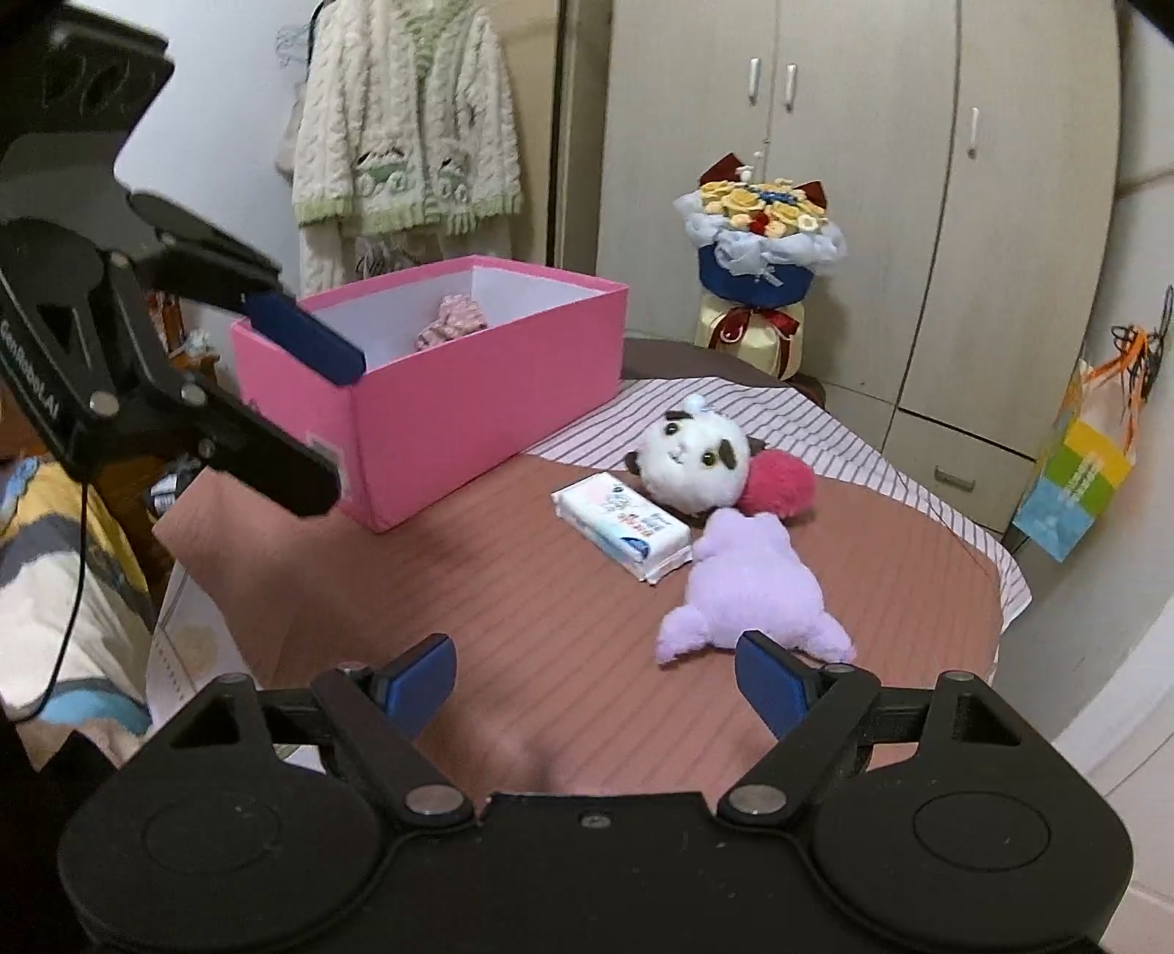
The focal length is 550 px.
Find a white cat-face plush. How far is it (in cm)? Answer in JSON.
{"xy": [690, 461], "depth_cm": 32.6}
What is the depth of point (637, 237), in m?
1.053
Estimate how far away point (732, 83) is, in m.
0.775
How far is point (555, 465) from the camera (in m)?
0.410
